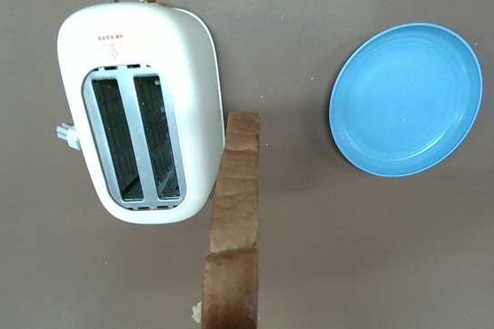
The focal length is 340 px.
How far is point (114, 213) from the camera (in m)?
0.388
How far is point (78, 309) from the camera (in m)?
0.678
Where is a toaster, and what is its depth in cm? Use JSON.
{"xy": [140, 114], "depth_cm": 34.3}
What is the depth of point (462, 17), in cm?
42.8
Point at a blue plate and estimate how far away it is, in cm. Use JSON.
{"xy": [404, 99], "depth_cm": 47.1}
